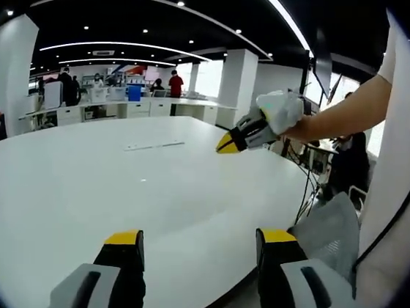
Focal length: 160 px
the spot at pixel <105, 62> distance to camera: 16.1 ft
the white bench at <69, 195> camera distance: 0.9 ft
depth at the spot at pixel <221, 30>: 10.0 ft
